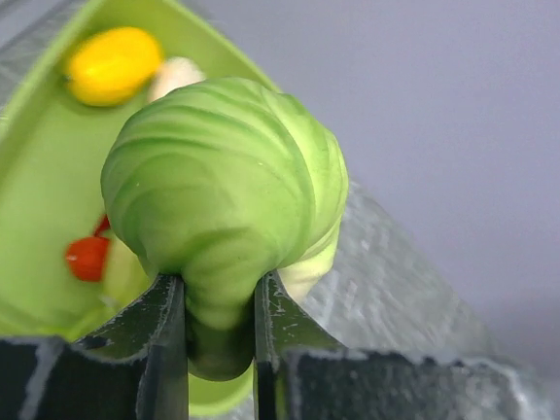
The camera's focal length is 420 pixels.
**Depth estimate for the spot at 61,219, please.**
358 millimeters.

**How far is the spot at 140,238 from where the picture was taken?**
116 millimeters.

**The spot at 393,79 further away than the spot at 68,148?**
Yes.

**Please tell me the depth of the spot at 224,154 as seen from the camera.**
116 millimeters.

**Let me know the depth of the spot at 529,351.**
898 millimeters.

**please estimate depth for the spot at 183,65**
445 millimeters.

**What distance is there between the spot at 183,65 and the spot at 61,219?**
205 millimeters.

